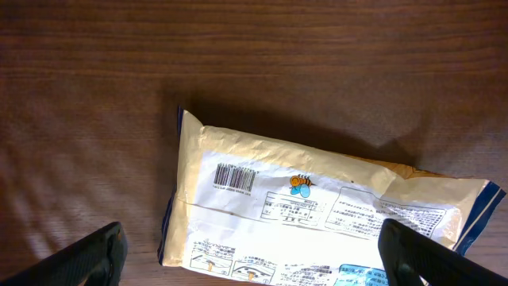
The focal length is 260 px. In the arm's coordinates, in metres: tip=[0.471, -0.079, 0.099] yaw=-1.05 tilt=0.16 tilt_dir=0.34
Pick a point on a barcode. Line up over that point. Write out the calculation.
Barcode: pixel (233, 177)
Where the gripper would land: (250, 163)
Error right in the image ≈ -0.011 m
Error up in the image ≈ -0.010 m
Image right, in the arm's axes = (cos(yaw), sin(yaw)) = (cos(-1.05), sin(-1.05)) = (0.498, -0.867)
Image up, in the arm's axes = (-sin(yaw), cos(yaw)) = (0.867, 0.498)
Move = error right × image right + error up × image up = -0.011 × (0.498, -0.867) + (-0.010) × (0.867, 0.498) = (-0.014, 0.005) m
Goal = tip + move = (0.471, -0.079) + (-0.014, 0.005) = (0.457, -0.074) m
Distance to move = √((-0.014)² + 0.005²) = 0.015 m
Lined up to begin with (within 0.02 m)? 0.015 < 0.02, so yes
